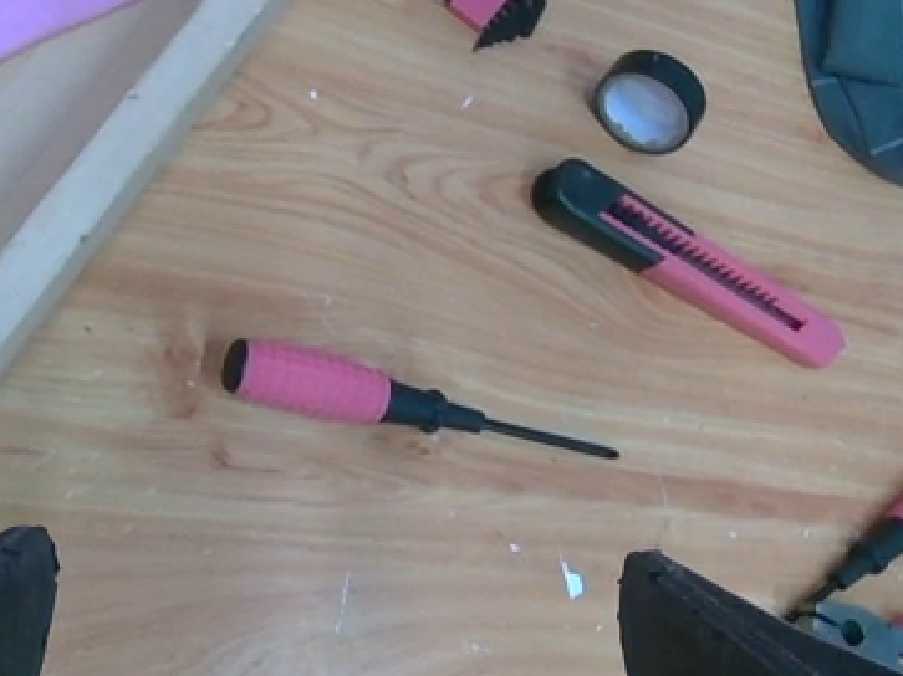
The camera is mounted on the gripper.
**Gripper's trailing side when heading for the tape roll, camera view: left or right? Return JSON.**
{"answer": "left"}

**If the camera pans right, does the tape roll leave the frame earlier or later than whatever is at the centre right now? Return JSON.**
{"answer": "later"}

